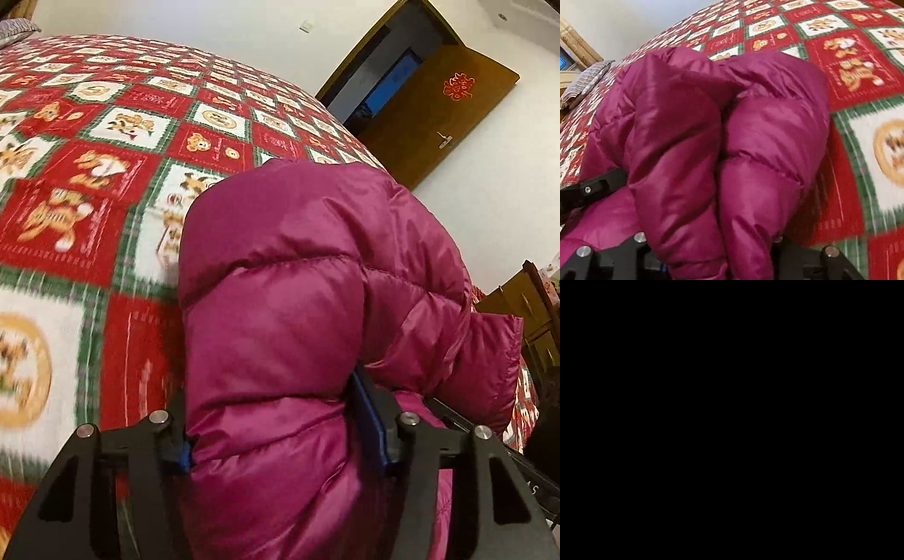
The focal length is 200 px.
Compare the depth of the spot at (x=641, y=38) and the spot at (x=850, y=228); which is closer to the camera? the spot at (x=850, y=228)
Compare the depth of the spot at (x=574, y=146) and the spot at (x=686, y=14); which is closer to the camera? the spot at (x=574, y=146)
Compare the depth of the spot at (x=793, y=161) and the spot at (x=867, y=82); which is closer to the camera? the spot at (x=793, y=161)
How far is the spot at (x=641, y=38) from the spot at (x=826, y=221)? 248 centimeters
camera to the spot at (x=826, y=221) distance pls 10 centimeters
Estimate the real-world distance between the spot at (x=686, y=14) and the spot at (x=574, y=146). 195 centimeters
